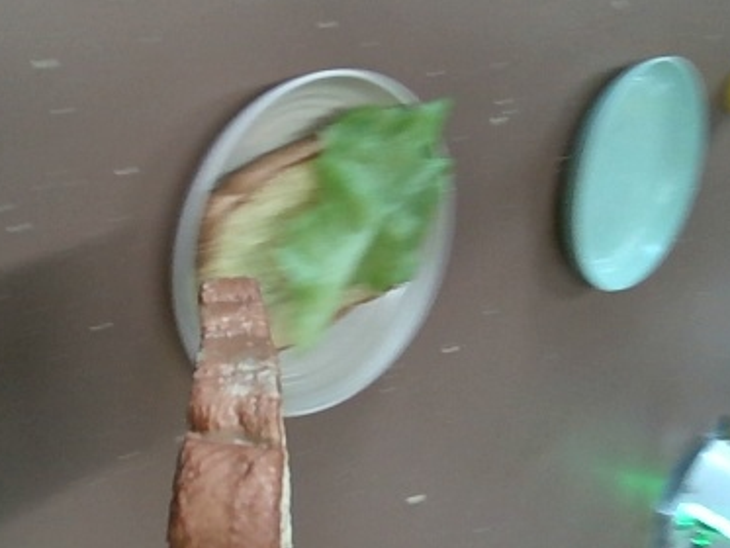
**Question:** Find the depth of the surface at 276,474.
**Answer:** 122 millimetres

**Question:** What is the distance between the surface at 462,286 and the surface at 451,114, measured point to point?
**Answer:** 132 millimetres

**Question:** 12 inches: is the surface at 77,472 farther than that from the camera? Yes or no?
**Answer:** yes

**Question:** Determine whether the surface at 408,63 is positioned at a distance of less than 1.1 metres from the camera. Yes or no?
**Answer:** yes

